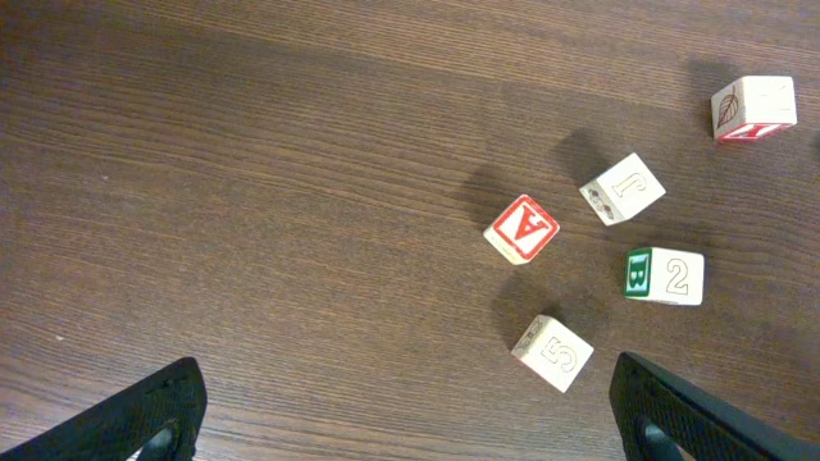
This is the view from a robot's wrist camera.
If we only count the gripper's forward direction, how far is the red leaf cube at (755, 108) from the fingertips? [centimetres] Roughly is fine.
That'd be 19 cm.
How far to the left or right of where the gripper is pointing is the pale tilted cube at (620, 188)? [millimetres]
That's 125 mm right.
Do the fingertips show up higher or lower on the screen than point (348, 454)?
The fingertips are higher in the photo.
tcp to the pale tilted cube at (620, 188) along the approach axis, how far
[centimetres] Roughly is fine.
About 16 cm, forward only.
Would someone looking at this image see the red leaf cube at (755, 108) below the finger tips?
No.
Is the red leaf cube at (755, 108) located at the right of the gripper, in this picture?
Yes
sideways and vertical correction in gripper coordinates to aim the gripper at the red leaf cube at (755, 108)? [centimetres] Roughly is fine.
Move the gripper 21 cm right and 3 cm up.
